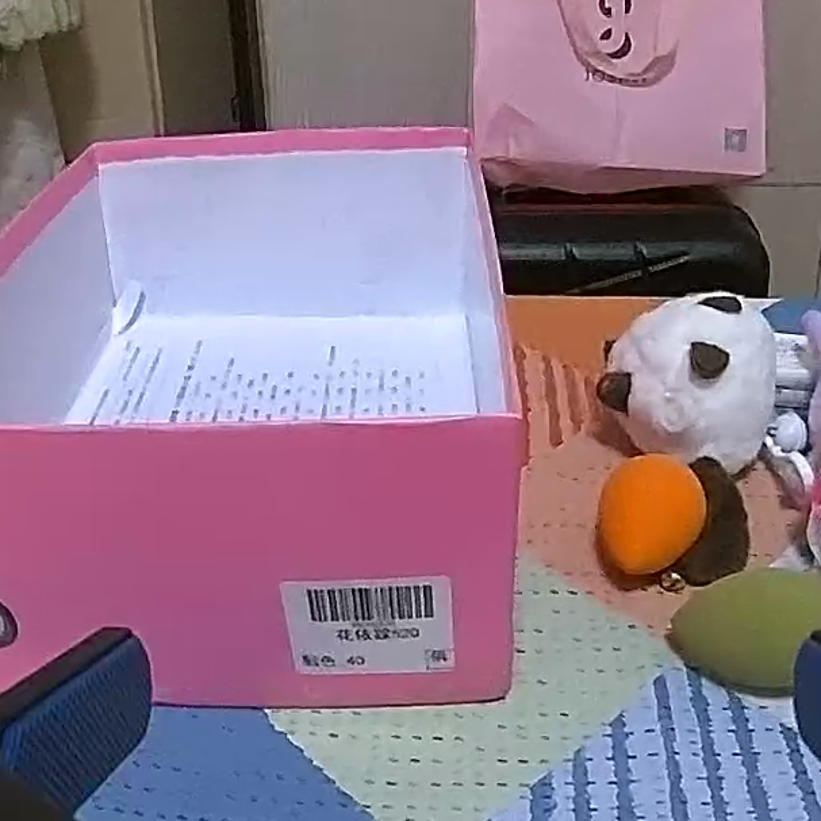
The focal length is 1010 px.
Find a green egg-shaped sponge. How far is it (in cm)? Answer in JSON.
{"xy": [740, 632], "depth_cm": 31.0}
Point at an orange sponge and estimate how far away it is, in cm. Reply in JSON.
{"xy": [651, 522], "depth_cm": 35.4}
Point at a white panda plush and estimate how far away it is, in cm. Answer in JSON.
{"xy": [689, 382], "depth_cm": 39.8}
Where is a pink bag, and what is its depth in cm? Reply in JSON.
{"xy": [621, 64], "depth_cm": 101.2}
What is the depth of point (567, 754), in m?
0.297
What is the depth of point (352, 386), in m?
0.493
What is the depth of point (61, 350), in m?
0.456
